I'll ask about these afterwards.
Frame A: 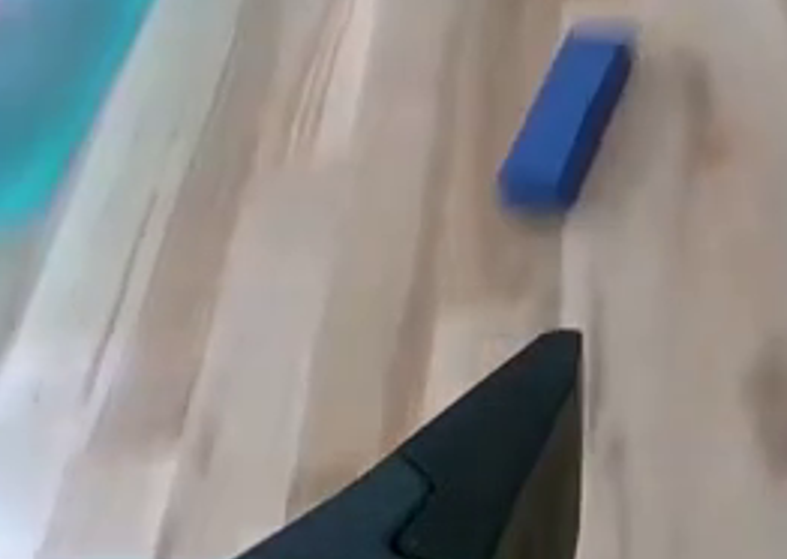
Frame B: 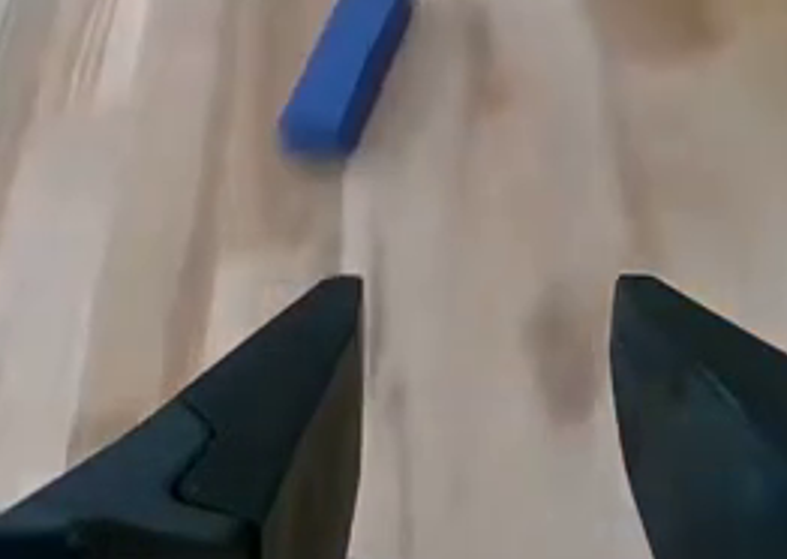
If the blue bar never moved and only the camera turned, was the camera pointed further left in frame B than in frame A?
no

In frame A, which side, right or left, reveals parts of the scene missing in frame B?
left

